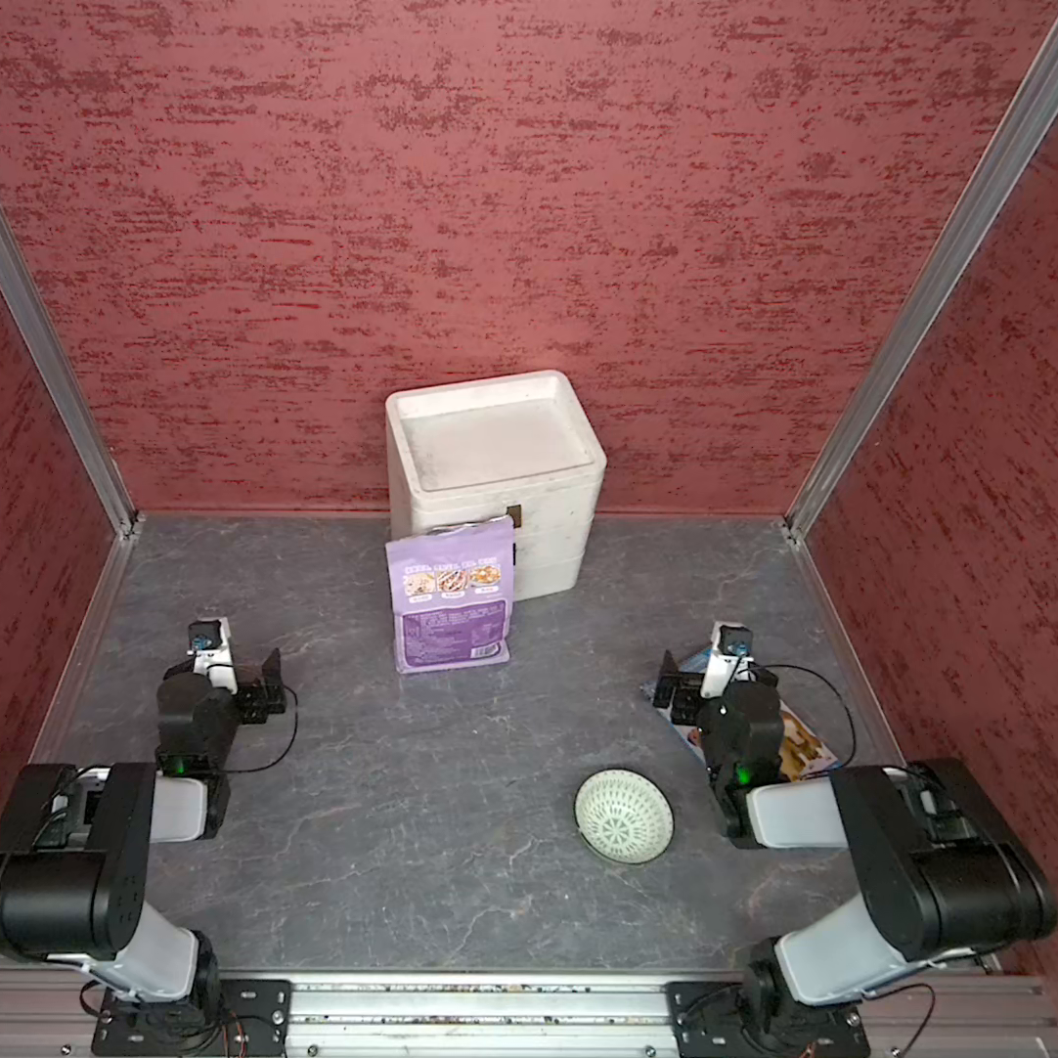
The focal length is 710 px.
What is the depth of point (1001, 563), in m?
0.84
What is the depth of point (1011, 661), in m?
0.82
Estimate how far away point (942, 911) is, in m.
0.45
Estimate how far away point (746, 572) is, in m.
1.17
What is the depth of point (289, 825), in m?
0.89
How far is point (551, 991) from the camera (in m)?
0.78
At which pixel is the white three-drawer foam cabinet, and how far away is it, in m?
(528, 450), 0.988 m
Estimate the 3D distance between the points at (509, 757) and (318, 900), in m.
0.30
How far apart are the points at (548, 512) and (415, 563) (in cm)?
19.9
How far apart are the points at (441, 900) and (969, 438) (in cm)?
86.6
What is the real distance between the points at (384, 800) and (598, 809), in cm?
27.2
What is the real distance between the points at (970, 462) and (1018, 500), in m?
0.09
